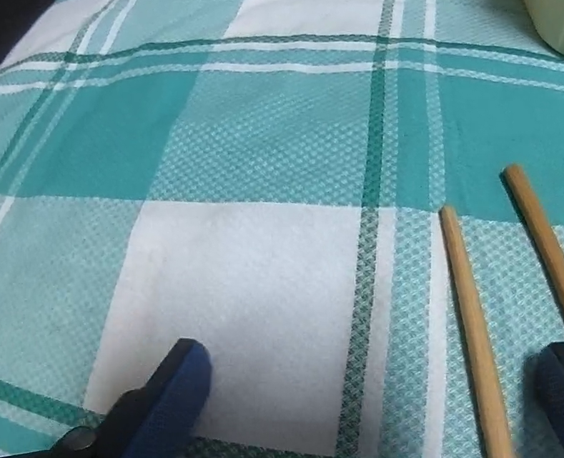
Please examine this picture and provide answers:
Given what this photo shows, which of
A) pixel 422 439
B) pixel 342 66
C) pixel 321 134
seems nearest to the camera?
pixel 422 439

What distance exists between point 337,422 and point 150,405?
4.7 centimetres

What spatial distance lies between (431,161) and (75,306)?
130mm

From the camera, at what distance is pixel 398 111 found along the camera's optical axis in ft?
0.516

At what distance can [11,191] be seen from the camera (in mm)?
173

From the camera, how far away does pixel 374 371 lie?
109 mm

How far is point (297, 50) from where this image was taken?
18.8 cm

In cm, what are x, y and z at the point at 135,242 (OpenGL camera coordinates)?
(-5.0, -0.5, -14.5)

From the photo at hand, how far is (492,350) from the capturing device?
105 mm

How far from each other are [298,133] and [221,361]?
8.5 centimetres

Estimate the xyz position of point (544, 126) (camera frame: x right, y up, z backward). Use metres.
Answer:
(0.099, 0.040, -0.144)

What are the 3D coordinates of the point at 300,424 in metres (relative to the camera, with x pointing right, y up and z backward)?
(0.003, -0.050, -0.106)

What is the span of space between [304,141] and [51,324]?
4.32 inches

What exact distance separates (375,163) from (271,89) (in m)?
0.058

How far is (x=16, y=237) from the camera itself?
0.157m

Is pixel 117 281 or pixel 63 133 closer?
pixel 117 281

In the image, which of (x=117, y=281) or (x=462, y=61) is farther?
(x=462, y=61)

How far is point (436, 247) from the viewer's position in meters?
0.125

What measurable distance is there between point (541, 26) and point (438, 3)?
0.055 m

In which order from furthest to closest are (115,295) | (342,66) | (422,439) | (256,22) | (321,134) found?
(256,22), (342,66), (321,134), (115,295), (422,439)

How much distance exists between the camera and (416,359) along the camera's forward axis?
0.109 metres

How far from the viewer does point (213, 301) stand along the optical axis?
0.422 ft

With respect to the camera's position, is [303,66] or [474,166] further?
[303,66]
